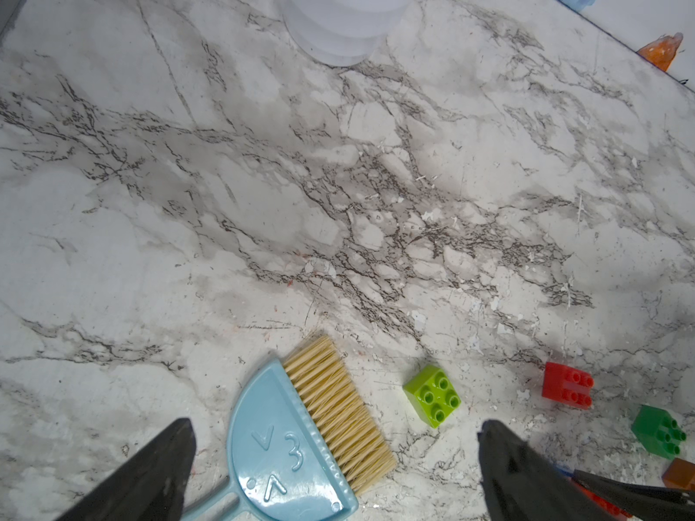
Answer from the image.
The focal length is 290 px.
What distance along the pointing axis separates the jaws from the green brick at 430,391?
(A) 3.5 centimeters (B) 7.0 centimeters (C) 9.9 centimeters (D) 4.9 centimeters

(C)

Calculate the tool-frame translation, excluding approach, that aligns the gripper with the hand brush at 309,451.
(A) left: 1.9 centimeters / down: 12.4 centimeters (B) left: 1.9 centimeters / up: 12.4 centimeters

(A)

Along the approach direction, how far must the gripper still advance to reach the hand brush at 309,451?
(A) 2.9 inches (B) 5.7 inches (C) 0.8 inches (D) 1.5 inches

(A)

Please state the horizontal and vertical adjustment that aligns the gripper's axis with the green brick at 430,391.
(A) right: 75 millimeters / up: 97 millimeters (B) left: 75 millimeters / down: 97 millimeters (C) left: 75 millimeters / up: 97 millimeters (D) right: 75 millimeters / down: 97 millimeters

(D)

